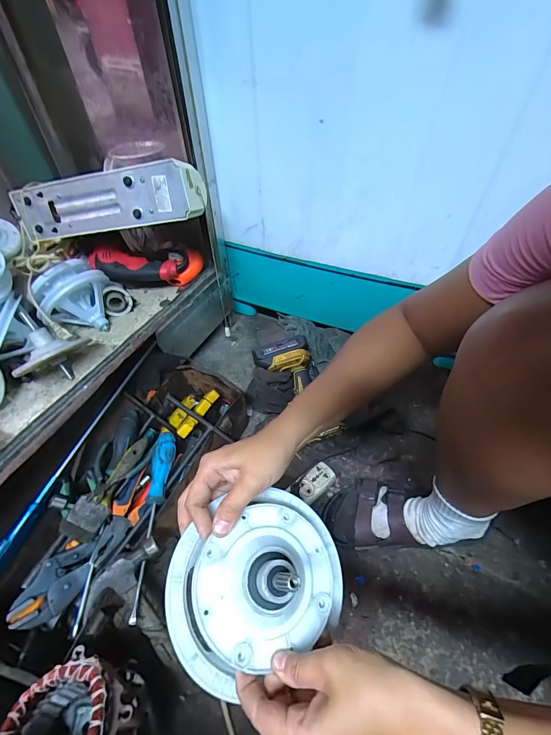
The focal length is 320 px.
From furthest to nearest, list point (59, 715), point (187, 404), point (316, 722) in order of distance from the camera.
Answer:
point (187, 404) → point (59, 715) → point (316, 722)

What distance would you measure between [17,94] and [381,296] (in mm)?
817

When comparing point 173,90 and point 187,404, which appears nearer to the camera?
point 173,90

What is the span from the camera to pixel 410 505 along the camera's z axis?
1.660ft

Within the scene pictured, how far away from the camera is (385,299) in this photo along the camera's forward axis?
678mm

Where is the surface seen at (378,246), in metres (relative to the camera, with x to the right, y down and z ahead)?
(0.190, -0.222, 0.594)

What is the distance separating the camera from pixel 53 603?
41.3 cm

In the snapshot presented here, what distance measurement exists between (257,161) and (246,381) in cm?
44.8

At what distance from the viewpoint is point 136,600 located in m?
0.399

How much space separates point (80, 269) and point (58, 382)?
21.0 centimetres

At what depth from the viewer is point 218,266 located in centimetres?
72.2

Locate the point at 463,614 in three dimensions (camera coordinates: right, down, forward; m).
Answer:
(0.290, 0.380, 0.483)

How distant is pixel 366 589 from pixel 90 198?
2.551ft

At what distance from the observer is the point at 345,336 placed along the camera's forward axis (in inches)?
29.94

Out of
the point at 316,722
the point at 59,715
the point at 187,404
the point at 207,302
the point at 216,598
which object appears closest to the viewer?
the point at 316,722

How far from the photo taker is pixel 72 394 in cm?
51.4

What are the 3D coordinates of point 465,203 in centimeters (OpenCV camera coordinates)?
(28.9, -24.7, 48.9)

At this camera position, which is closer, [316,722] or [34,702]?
[316,722]

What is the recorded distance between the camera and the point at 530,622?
47.4 centimetres

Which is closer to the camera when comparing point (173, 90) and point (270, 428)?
point (270, 428)

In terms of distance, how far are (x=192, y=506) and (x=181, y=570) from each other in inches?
2.17

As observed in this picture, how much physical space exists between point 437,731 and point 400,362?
11.34 inches

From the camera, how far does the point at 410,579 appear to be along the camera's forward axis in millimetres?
512
